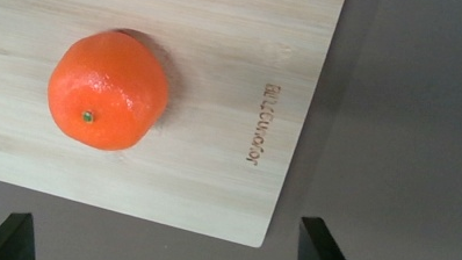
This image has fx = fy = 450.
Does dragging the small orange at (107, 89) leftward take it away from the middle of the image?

yes

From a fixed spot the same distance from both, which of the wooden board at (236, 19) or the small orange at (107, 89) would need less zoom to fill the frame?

the wooden board

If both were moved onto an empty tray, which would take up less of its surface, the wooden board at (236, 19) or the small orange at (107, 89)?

the small orange

